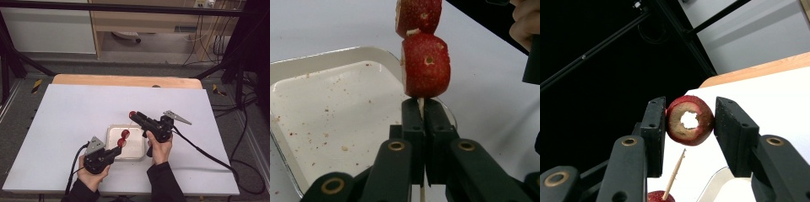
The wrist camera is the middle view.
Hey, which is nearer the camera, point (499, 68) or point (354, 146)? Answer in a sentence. Point (354, 146) is closer to the camera.
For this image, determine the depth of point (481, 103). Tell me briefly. Close to 26.5 centimetres.
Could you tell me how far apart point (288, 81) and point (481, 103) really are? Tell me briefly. approx 22.9 centimetres
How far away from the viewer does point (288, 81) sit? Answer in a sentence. It's roughly 19.1 centimetres from the lens.
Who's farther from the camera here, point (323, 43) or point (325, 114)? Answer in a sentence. I'd go with point (323, 43).
